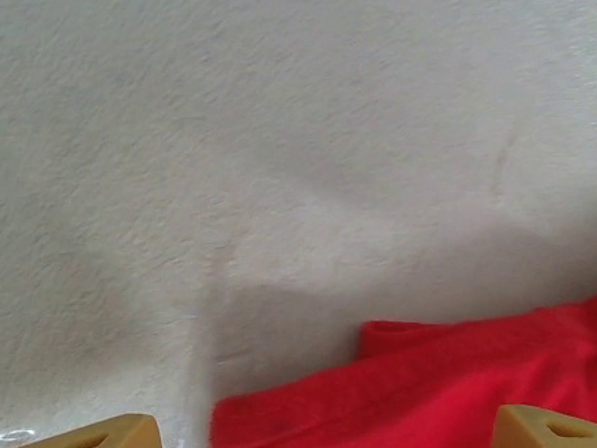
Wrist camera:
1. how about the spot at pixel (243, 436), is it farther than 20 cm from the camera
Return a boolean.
false
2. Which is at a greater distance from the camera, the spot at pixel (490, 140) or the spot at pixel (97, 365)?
spot at pixel (490, 140)
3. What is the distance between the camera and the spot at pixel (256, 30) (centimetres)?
10.6
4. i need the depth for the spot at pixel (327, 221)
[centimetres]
11.9
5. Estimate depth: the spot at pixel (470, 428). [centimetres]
12.0
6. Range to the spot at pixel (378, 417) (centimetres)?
11.2
